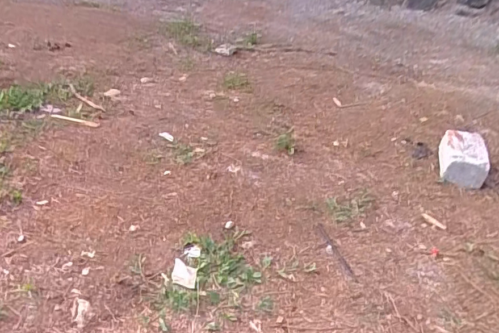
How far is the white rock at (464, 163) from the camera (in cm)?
120.5
